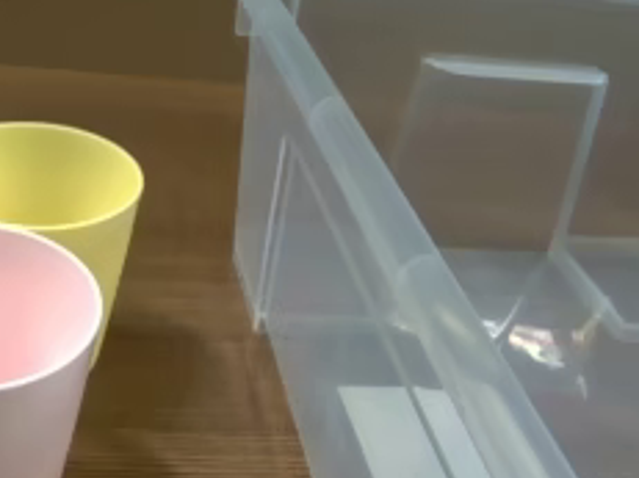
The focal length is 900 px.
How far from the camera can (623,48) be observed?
444 millimetres

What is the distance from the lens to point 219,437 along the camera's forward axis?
12.80 inches

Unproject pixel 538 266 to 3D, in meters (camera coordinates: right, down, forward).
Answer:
(0.106, 0.014, 0.474)

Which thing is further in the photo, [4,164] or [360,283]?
[4,164]

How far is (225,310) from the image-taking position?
391mm

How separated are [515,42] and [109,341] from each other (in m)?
0.226

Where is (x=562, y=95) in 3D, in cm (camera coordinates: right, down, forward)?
(10.8, -6.5, 43.7)

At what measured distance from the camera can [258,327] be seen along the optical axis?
384 mm

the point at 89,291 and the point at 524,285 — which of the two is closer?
the point at 89,291

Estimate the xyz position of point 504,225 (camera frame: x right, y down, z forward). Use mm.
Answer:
(89, -6, 468)

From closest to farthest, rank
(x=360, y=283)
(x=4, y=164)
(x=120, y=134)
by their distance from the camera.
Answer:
(x=360, y=283)
(x=4, y=164)
(x=120, y=134)

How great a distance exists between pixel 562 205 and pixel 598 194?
2.6cm

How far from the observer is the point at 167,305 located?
387mm

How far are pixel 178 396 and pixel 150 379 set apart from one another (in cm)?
1.3

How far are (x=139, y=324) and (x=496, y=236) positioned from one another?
0.193m

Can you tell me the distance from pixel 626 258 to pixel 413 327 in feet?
1.085

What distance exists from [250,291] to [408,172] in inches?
3.91

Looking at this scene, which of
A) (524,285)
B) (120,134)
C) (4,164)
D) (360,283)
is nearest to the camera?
(360,283)

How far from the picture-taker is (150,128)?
0.529 metres

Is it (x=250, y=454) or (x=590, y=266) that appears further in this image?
(x=590, y=266)

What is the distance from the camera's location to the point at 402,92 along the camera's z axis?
424 mm

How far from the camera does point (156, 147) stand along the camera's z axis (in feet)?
1.672

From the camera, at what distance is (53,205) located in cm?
33.4
